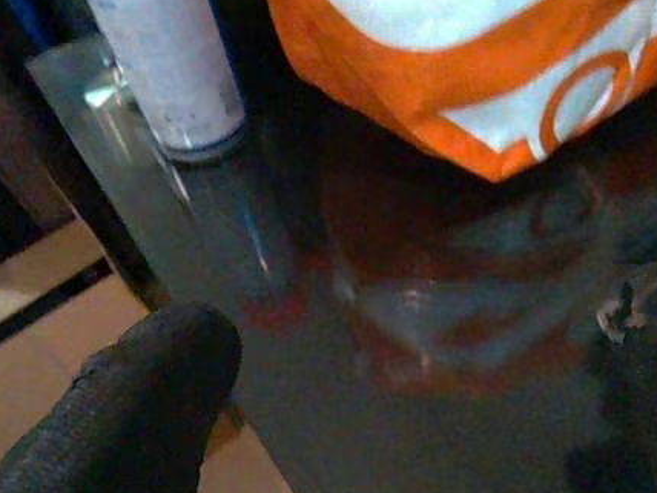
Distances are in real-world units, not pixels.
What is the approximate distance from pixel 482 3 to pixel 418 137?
74 millimetres

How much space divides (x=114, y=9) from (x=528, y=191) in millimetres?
217

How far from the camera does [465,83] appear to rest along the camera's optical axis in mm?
278

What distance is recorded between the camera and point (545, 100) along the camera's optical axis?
290mm

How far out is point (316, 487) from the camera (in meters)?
0.224

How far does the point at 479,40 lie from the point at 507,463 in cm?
16.9

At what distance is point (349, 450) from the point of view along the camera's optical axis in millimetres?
229

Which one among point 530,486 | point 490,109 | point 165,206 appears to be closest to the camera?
point 530,486

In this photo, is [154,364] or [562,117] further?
[562,117]

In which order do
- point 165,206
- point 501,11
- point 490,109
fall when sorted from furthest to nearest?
point 165,206 → point 490,109 → point 501,11

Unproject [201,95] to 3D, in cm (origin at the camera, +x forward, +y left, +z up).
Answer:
(35.1, 6.9, 8.2)

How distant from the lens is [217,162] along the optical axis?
0.364 metres

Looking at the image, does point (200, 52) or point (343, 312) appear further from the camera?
point (200, 52)

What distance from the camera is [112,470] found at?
64 millimetres

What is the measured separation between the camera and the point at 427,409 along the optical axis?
0.235m

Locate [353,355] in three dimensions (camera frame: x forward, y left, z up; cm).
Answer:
(25.8, -1.1, -4.6)

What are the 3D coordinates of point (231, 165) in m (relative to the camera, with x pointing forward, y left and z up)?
(0.360, 0.055, 0.045)

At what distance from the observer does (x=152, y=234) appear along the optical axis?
0.345 meters

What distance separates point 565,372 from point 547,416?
0.021 metres

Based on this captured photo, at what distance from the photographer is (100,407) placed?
0.224 ft

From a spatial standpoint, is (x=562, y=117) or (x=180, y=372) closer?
(x=180, y=372)

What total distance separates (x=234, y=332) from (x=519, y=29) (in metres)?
0.209

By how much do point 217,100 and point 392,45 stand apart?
0.122m
